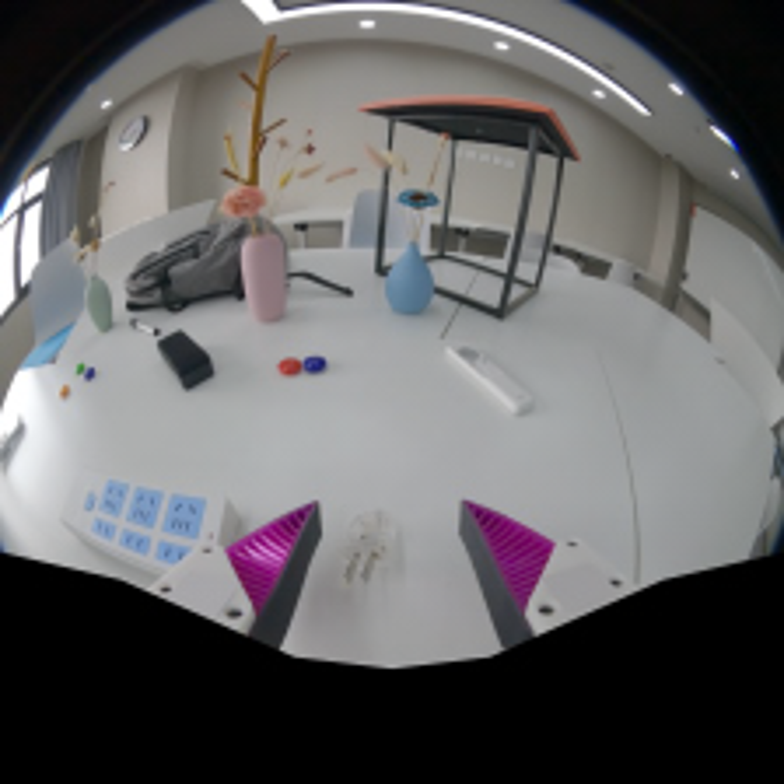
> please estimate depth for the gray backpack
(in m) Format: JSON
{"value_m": 0.528}
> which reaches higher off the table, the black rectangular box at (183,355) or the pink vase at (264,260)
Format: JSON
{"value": "pink vase"}
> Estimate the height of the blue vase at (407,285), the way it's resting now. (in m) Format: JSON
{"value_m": 0.114}
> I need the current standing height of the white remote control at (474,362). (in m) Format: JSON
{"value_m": 0.016}
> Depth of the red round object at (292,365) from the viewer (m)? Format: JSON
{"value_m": 0.382}
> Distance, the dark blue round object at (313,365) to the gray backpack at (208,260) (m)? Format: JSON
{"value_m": 0.412}
